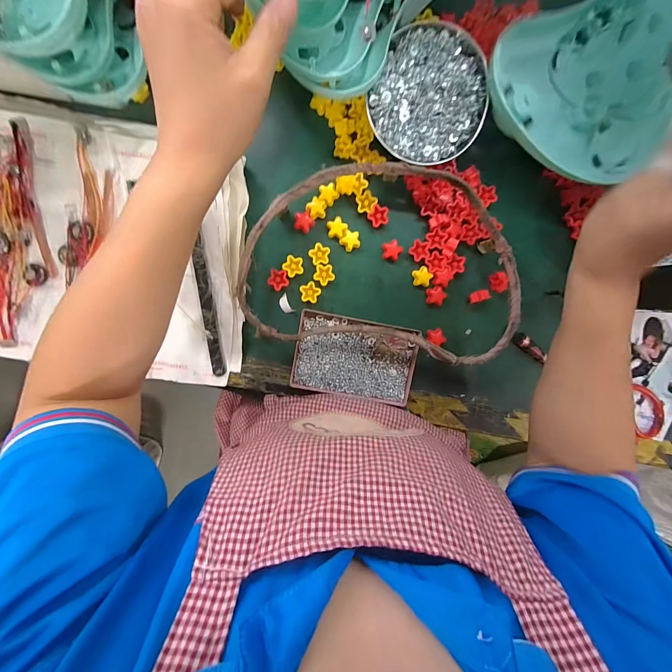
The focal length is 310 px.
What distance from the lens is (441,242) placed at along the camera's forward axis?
0.392 meters

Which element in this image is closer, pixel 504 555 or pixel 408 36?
pixel 504 555

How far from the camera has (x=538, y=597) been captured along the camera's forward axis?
179 millimetres

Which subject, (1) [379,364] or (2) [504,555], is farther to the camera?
(1) [379,364]

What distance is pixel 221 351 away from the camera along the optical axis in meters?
0.410

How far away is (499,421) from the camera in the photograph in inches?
17.24

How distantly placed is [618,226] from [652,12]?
1.104 ft

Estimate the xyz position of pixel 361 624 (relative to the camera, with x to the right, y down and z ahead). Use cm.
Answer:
(1.4, 15.9, 16.9)

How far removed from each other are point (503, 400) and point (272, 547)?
377 mm

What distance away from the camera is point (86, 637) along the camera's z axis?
5.50 inches

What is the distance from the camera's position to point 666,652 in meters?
0.167

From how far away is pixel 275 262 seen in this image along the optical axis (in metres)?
0.403

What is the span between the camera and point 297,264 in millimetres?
395

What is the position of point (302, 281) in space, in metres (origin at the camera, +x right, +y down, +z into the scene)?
(-0.044, -0.071, 0.402)

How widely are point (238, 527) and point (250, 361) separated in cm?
25.1

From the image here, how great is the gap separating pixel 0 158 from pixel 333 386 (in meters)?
0.478

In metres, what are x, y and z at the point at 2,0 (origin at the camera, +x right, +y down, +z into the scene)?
(-0.273, -0.275, 0.251)

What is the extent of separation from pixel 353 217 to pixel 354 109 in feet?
0.401

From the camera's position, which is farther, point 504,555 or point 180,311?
point 180,311

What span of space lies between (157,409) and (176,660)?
115.3cm

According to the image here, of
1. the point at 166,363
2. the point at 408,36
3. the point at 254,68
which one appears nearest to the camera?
the point at 254,68

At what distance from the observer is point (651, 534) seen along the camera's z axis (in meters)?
0.241

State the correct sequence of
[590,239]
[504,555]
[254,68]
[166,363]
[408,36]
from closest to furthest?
[254,68] < [504,555] < [590,239] < [408,36] < [166,363]
